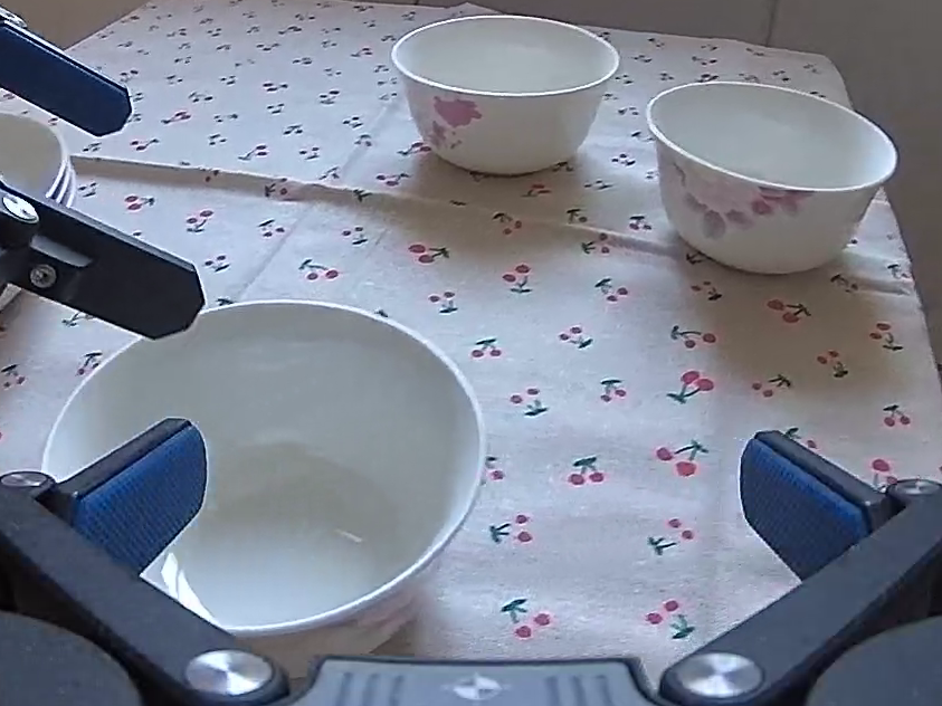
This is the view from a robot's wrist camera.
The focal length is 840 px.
Query: Quick check: the white bowl at x=476, y=122 wider than 3 in? Reply YES or NO.
Result: YES
Query: Is the cherry-print cloth farther from the camera than the white bowl at x=476, y=122, or is it the other way around?
Result: the white bowl
